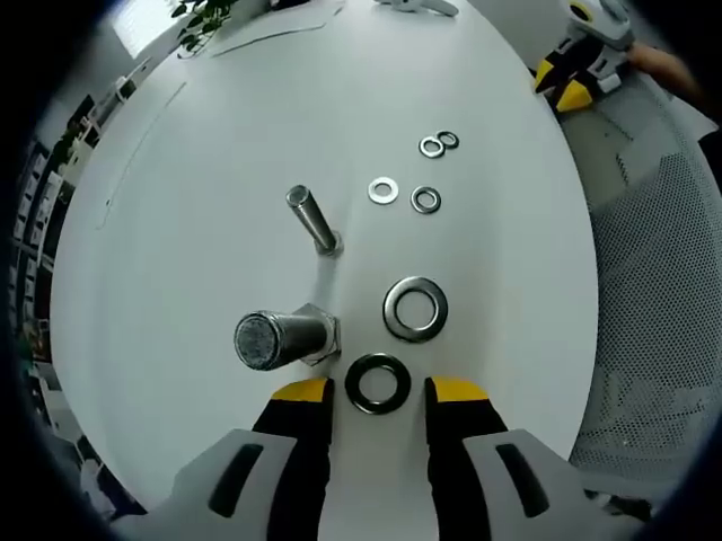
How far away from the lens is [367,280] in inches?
5.39

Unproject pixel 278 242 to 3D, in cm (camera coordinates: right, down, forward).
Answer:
(-6.2, -2.0, 14.3)

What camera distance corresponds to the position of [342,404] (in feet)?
0.405

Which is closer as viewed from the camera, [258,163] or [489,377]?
[489,377]

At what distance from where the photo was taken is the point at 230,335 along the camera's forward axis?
0.131m

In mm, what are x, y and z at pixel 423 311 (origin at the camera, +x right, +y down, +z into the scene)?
(28, 21, 133)

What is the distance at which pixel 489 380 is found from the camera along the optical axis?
12.3 cm

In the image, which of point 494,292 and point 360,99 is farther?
point 360,99

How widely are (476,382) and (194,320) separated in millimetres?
194

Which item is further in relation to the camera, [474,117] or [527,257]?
[474,117]

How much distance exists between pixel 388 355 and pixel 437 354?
28mm

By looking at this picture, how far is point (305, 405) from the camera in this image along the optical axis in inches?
3.16

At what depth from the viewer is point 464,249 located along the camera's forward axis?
0.456ft

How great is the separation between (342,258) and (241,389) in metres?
0.109

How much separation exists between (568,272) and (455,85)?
20.2cm

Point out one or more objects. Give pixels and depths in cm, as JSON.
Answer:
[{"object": "white table", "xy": [203, 169], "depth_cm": 15.9}, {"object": "dark large washer", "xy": [377, 383], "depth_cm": 12.5}, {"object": "thinner stud", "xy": [308, 216], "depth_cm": 9.0}, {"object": "thick threaded stud", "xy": [276, 338], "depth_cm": 6.4}]

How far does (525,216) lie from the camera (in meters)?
0.143

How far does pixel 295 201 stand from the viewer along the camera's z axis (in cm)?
7.9
